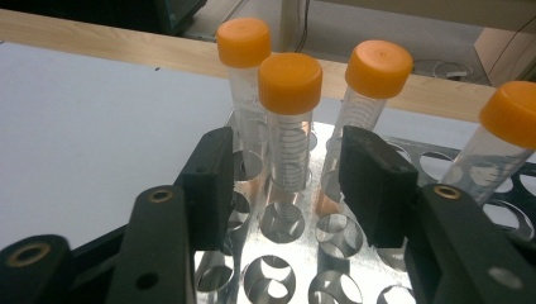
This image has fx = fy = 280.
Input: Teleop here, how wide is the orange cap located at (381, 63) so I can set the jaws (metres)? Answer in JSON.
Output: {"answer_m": 0.020}
